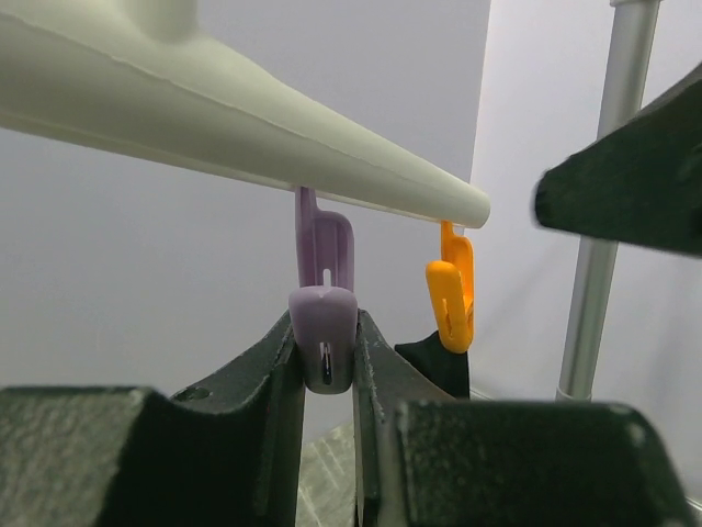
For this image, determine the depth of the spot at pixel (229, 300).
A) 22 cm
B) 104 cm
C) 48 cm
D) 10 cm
C
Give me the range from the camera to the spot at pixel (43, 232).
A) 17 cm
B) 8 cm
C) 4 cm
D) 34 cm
D
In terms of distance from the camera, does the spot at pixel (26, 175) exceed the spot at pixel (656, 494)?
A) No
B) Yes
B
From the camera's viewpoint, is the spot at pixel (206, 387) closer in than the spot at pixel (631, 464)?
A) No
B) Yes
A
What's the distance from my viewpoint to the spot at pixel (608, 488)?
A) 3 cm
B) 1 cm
A
